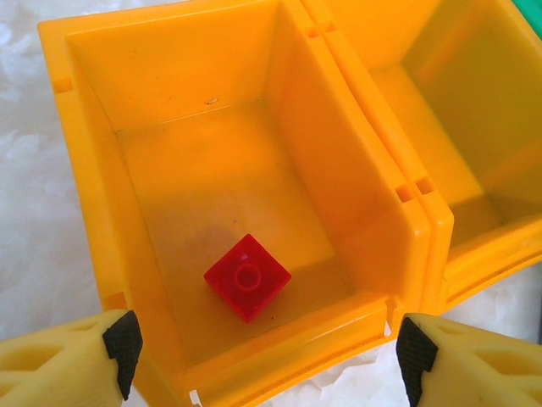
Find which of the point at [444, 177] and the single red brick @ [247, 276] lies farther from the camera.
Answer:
the point at [444, 177]
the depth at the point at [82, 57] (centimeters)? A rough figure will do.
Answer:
15 centimeters
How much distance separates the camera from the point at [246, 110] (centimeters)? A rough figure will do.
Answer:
23 centimeters
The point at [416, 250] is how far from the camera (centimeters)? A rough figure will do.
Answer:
14 centimeters
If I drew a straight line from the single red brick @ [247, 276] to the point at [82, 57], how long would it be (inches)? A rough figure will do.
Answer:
5 inches
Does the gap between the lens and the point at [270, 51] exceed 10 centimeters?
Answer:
yes
